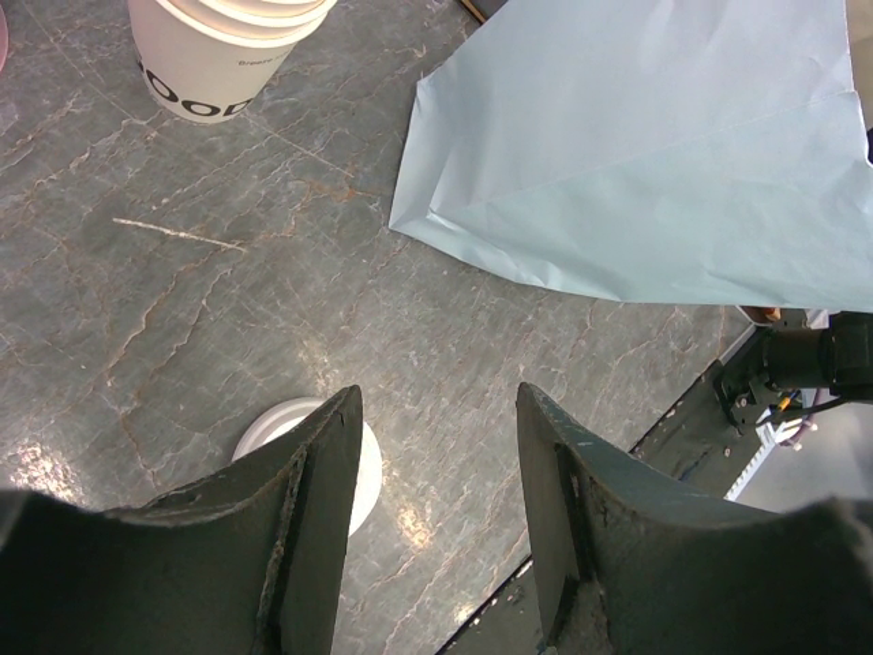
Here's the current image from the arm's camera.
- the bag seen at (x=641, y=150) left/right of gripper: right
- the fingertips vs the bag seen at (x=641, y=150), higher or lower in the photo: lower
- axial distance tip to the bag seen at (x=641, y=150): 12 centimetres
